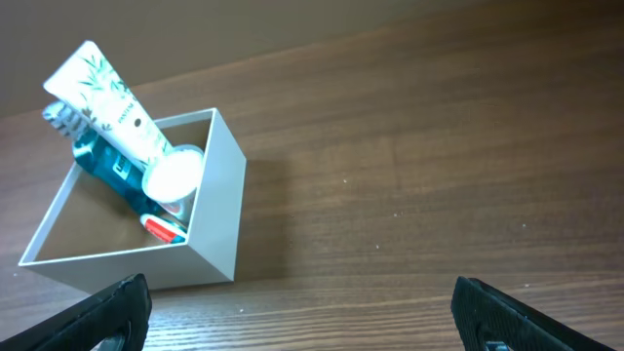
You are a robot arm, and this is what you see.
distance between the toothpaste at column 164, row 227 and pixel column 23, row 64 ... 54.7 centimeters
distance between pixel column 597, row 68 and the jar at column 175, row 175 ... 57.2 centimeters
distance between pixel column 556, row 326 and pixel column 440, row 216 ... 30.2 centimeters
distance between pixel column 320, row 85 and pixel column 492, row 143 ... 28.1 centimeters
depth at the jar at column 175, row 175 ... 36.6 centimeters
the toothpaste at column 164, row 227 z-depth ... 38.7 centimeters
